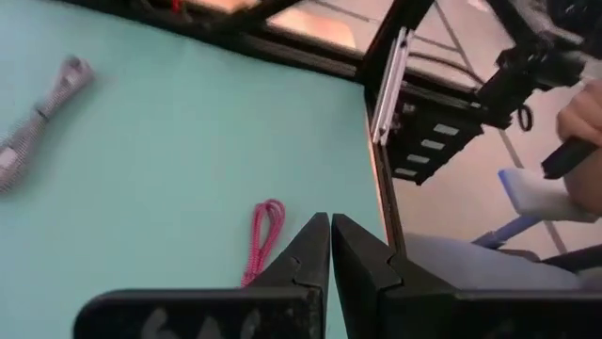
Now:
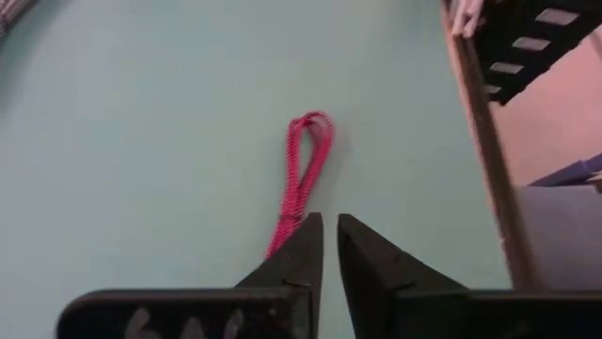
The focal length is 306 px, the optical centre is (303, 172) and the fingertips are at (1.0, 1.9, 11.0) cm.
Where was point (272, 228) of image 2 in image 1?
[238, 282]
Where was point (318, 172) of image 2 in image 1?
[273, 242]
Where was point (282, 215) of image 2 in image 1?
[246, 272]
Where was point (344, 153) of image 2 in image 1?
[290, 231]
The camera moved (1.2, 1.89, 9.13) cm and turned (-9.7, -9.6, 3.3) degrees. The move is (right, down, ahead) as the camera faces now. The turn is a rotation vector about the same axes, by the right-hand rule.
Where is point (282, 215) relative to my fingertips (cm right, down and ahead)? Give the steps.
In image 1: (246, 272)
Lens distortion: small, but the parallax is too slight for a reliable depth
Depth ≈ 19.5 cm
Right of the camera = (x - centre x) · depth / focal length = (282 - 303) · 19.5 / 306 = -1.3 cm
Down from the camera = (y - centre y) · depth / focal length = (215 - 172) · 19.5 / 306 = 2.7 cm
From the fingertips = (right, down, depth) - fingertips = (-1.3, 2.7, 19.5) - (1.0, 1.9, 11.0) = (-2.3, 0.8, 8.5) cm
Between the fingers? no
